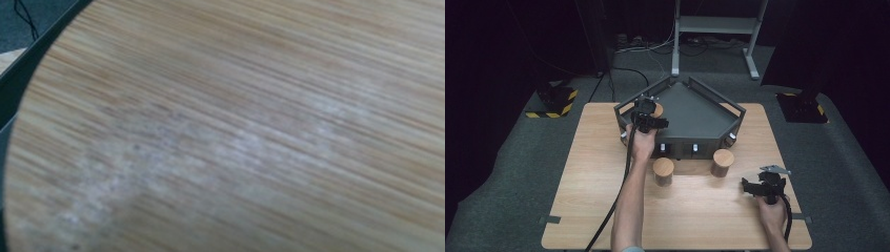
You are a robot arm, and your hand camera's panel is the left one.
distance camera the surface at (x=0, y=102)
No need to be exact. 13 cm
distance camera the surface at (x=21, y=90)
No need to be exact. 14 cm
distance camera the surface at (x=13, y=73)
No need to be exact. 13 cm
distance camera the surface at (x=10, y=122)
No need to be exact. 14 cm
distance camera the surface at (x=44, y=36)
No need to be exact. 14 cm
